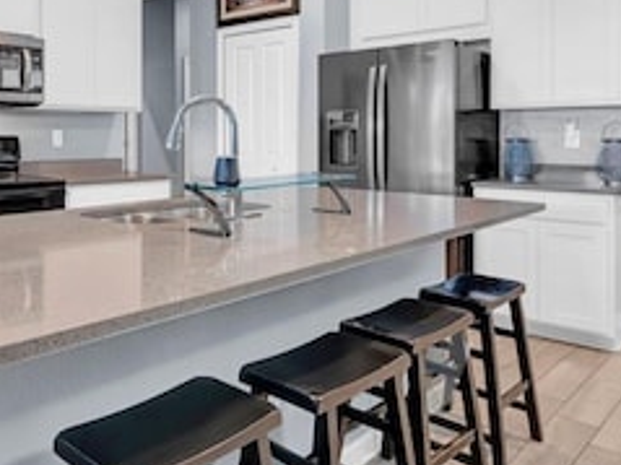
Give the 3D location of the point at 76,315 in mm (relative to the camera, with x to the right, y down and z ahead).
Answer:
(-347, 124, 893)

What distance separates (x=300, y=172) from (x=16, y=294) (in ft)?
12.9

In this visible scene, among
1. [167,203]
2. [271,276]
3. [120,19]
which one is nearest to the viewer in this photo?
[271,276]

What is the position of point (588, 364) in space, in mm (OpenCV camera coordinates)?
(1254, 605, 3795)

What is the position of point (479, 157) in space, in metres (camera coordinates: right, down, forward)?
(0.97, -0.52, 4.45)

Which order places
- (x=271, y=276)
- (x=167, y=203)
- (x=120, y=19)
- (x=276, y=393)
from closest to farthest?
(x=271, y=276) → (x=276, y=393) → (x=167, y=203) → (x=120, y=19)

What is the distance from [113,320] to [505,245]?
3537 millimetres

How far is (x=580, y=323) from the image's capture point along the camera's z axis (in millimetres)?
4032

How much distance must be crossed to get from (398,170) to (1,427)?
3322mm

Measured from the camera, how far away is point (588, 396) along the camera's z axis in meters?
3.37

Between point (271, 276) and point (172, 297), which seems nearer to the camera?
point (172, 297)

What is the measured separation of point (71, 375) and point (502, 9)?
3.75 metres

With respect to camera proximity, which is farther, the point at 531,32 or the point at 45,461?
the point at 531,32

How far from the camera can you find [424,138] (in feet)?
13.6

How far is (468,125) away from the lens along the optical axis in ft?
14.0

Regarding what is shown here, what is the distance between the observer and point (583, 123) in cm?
444

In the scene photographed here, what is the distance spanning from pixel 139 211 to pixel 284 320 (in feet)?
1.86

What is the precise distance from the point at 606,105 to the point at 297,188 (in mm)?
2224

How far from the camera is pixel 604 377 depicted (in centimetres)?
362

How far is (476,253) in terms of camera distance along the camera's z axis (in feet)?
13.9

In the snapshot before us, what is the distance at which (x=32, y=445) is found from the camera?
1.26 meters

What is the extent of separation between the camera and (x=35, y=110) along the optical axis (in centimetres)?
376

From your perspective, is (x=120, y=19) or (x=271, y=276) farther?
(x=120, y=19)
